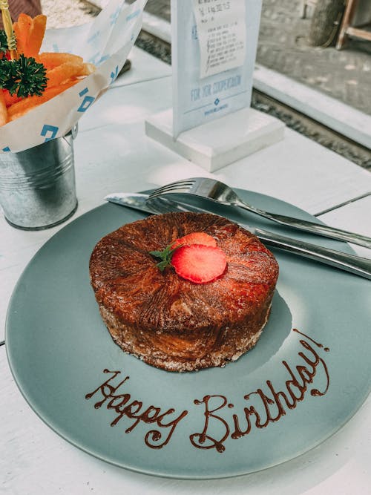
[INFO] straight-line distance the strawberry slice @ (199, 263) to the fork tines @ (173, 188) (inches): 4.5
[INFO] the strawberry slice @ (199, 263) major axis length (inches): 1.5
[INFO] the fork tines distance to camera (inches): 23.0
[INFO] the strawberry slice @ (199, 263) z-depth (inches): 19.3
